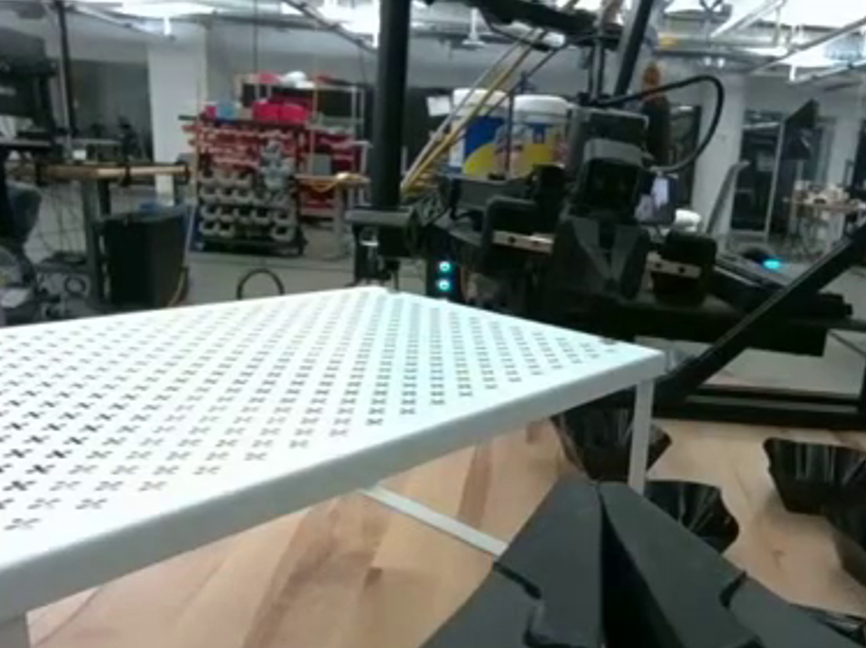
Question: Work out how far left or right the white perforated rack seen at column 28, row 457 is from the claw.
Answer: 160 mm left

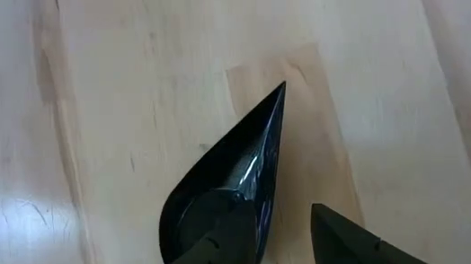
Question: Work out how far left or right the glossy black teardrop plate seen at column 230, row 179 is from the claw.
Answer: 22 mm left

